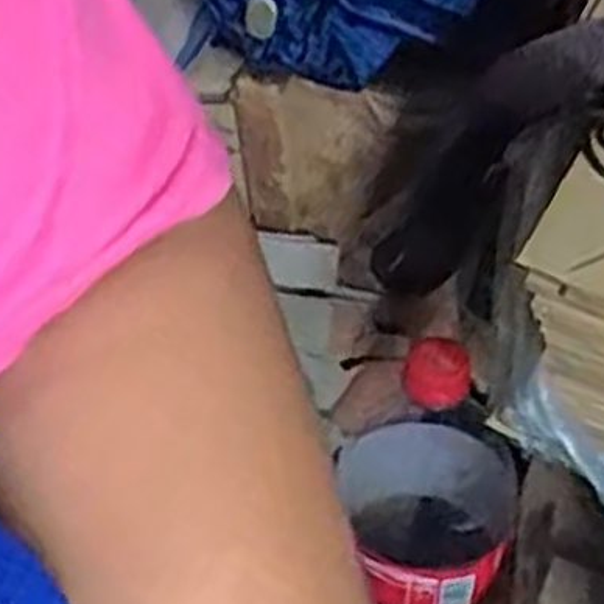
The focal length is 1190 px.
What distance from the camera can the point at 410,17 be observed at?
0.54 m

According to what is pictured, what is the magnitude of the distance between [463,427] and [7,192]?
0.45 m

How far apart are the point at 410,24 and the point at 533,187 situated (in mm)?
137

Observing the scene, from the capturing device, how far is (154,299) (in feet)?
0.81

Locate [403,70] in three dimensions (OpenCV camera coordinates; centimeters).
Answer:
(4.5, -10.4, 53.8)

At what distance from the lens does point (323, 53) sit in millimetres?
545

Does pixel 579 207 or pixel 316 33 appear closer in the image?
pixel 579 207

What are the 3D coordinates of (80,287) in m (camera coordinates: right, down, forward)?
(-0.046, -0.003, 0.243)

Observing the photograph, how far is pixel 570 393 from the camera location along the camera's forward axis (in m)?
0.38

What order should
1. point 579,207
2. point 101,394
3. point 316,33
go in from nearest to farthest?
point 101,394 < point 579,207 < point 316,33

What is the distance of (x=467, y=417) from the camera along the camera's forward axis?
0.64 m

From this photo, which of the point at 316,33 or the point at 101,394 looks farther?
the point at 316,33

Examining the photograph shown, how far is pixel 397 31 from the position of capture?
21.14 inches

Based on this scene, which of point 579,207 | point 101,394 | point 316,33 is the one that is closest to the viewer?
point 101,394

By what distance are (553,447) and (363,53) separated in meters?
0.23

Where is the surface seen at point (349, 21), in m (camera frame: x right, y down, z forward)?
(0.021, -0.127, 0.538)

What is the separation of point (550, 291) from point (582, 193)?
3.8 cm

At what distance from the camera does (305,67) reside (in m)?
0.56

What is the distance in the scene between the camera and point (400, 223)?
56.8 centimetres

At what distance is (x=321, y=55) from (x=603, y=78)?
0.15m

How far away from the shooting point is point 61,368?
24.5 cm

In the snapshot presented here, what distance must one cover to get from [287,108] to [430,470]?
0.23 meters
